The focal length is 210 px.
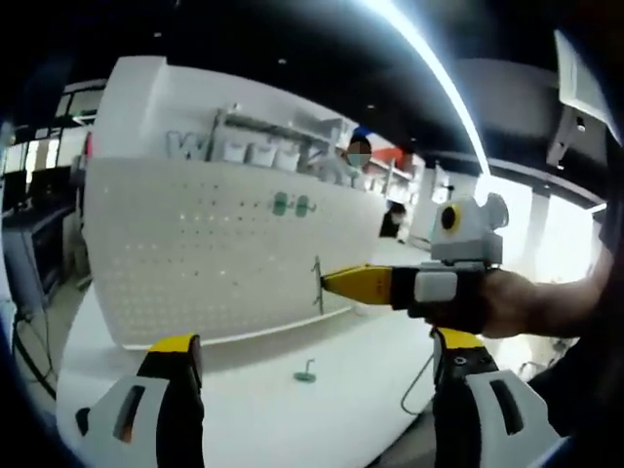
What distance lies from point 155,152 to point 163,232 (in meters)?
2.513

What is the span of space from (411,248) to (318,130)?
2.310 m

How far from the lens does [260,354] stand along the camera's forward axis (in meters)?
0.390

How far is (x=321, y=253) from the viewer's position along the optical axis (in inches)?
19.35

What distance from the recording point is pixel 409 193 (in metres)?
4.517

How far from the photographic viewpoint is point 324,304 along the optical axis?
563 mm

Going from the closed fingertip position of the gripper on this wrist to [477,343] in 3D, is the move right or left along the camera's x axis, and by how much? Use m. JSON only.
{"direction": "right", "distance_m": 0.085}

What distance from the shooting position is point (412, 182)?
450.2 centimetres

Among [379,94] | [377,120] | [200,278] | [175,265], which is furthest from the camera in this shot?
[377,120]

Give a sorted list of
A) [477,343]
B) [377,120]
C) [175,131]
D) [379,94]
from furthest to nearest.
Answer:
1. [377,120]
2. [379,94]
3. [175,131]
4. [477,343]

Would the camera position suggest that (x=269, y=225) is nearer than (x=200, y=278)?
No

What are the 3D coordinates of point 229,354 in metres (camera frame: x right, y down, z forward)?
(-0.182, 0.247, 0.364)

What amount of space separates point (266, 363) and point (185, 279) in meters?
0.235

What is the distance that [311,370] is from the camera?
1.231 feet

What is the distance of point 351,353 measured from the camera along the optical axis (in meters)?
0.444

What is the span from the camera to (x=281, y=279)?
1.451 ft

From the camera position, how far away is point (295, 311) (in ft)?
1.649

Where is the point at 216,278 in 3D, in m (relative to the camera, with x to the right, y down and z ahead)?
(-0.182, 0.075, 0.351)

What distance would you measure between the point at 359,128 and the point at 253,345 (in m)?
3.958

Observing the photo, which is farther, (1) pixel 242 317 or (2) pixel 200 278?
(1) pixel 242 317

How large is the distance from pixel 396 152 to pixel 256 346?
4.765 metres

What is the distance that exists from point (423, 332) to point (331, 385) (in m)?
0.380

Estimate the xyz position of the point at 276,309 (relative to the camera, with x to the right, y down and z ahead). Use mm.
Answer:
(-91, 167, 461)

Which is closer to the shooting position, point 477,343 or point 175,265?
point 477,343

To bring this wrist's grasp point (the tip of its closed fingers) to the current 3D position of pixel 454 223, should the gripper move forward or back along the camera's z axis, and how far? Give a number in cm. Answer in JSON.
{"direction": "forward", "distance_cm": 3.6}

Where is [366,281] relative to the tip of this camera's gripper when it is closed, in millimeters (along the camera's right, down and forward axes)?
(37, -21, 11)

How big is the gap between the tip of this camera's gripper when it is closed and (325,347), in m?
0.394
